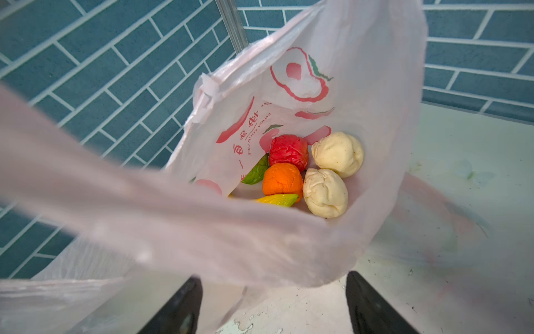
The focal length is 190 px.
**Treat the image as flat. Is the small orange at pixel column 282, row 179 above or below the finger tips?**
above

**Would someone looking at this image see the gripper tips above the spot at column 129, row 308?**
yes

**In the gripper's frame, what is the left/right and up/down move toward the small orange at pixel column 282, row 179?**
right 0.019 m, then down 0.044 m

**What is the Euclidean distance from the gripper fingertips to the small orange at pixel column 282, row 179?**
~0.186 m

